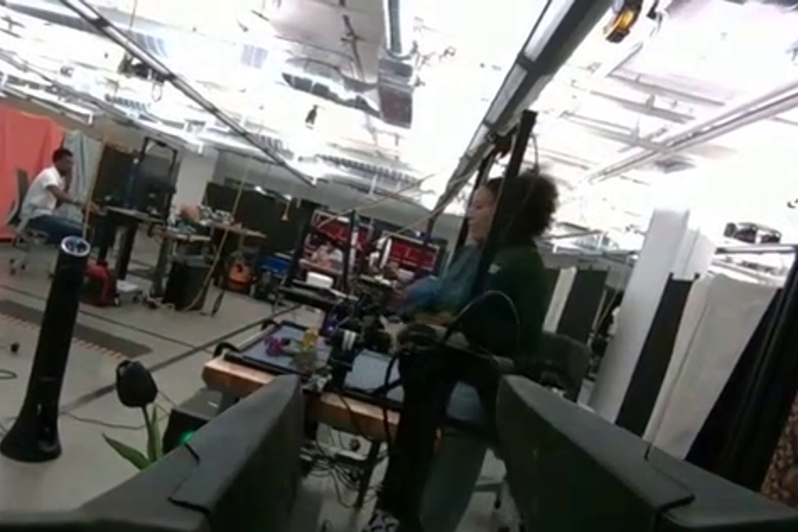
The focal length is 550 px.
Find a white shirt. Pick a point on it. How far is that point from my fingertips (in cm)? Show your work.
Where the fingertips would meet: at (406, 404), depth ≈ 11.0 cm
White shirt: at (39, 203), depth ≈ 530.0 cm
Forward = object depth - fingertip depth = 530.0 - 11.0 = 519.0 cm
Right of the fingertips ≈ -309.9 cm
Down from the fingertips ≈ -104.4 cm
Straight-line distance = √(forward² + right² + down²) = √(519.0² + (-309.9)² + (-104.4)²) = 613.4 cm
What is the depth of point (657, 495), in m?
0.061
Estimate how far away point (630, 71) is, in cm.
375.1
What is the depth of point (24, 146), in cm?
532.9
